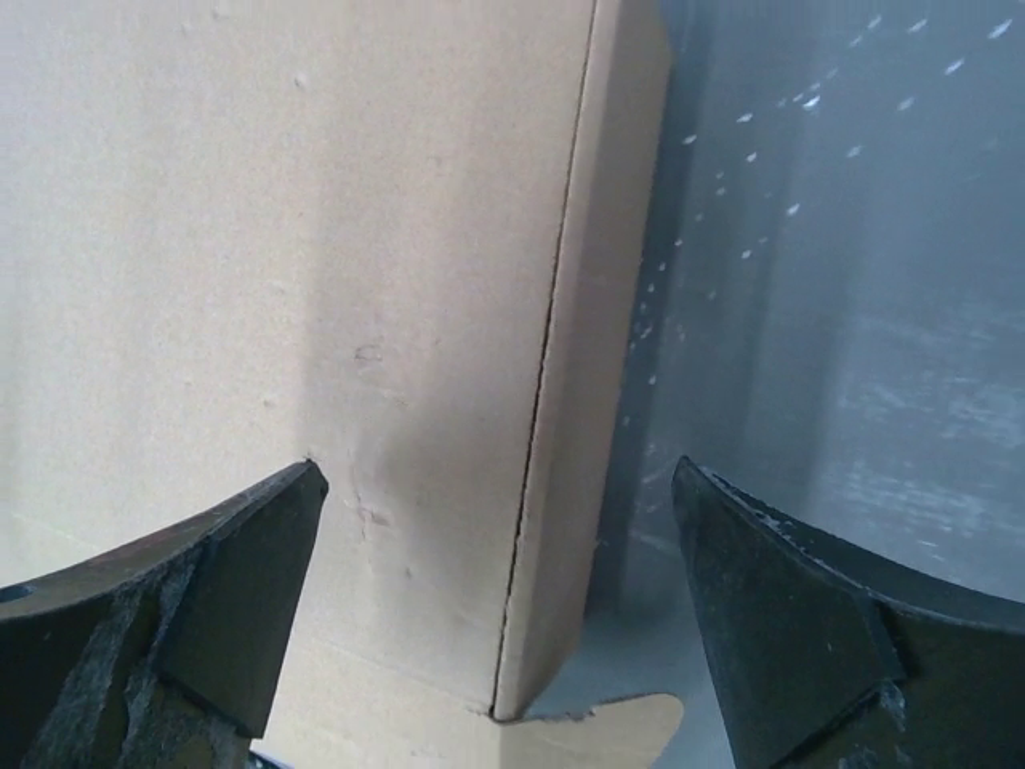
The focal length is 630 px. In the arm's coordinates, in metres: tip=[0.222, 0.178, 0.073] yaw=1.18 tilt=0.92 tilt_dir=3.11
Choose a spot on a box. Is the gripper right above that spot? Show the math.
Box: pixel (332, 233)
Going straight down, the gripper lands at: (496, 474)
Gap right in the picture ≈ -0.045 m
Gap up in the picture ≈ 0.059 m
Picture right, in the arm's axes = (cos(yaw), sin(yaw)) = (cos(1.18), sin(1.18)) = (0.381, 0.925)
Picture up, in the arm's axes = (-sin(yaw), cos(yaw)) = (-0.925, 0.381)
Move = gap right × picture right + gap up × picture up = -0.045 × (0.381, 0.925) + 0.059 × (-0.925, 0.381) = (-0.072, -0.019) m
Target = tip + move = (0.222, 0.178) + (-0.072, -0.019) = (0.150, 0.159) m
Distance to move = √((-0.072)² + (-0.019)²) = 0.074 m
Lined up (within 0.02 m)? 0.074 ≥ 0.02, so no
